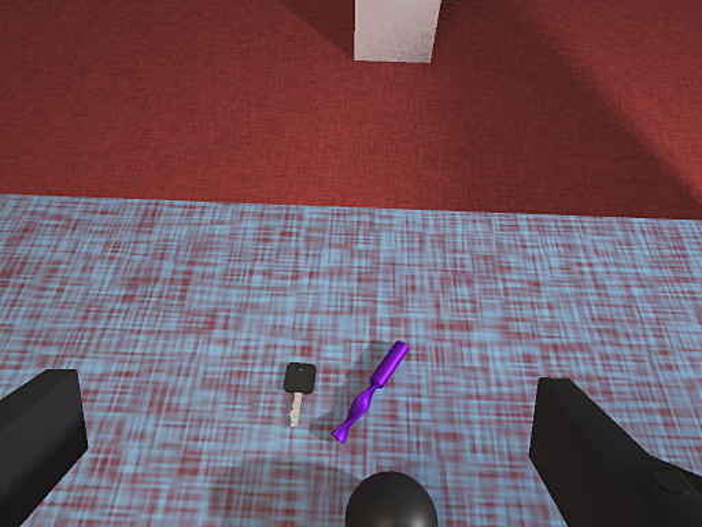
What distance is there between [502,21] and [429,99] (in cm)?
59.3

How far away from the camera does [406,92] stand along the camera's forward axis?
5.272ft

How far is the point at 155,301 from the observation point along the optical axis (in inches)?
15.59

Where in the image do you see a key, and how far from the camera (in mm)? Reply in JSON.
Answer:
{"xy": [299, 384], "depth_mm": 355}

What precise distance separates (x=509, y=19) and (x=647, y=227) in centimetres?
173.7

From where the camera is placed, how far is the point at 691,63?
1721 mm

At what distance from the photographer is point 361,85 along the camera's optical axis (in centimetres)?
162.4

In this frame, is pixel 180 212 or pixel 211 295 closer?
pixel 211 295

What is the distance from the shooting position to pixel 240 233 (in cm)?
43.6

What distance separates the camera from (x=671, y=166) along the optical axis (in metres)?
1.431

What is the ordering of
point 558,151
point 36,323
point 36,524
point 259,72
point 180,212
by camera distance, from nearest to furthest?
point 36,524
point 36,323
point 180,212
point 558,151
point 259,72

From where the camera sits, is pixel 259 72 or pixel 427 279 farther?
pixel 259 72

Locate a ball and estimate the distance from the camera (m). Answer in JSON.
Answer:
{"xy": [390, 502], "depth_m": 0.265}

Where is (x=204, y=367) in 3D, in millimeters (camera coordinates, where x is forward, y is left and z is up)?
(365, 115, -81)

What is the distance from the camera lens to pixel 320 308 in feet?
1.295

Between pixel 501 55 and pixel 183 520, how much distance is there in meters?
1.836

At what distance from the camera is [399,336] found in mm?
381

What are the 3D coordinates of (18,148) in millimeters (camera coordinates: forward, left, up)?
(1433, 1024, 353)

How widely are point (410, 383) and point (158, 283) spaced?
9.12 inches
